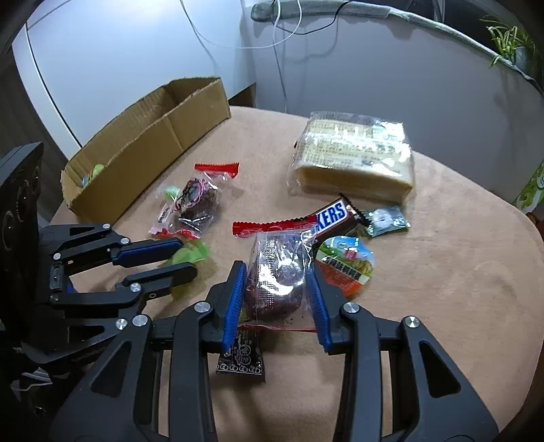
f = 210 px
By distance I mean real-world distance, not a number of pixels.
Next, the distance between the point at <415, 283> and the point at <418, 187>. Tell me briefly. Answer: My estimate is 10.2 centimeters.
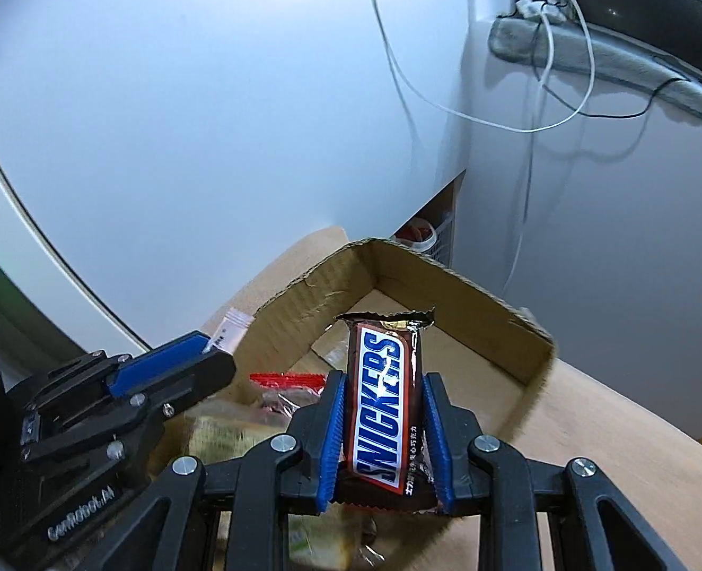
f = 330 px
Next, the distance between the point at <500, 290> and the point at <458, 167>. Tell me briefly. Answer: My estimate is 34.5 centimeters.
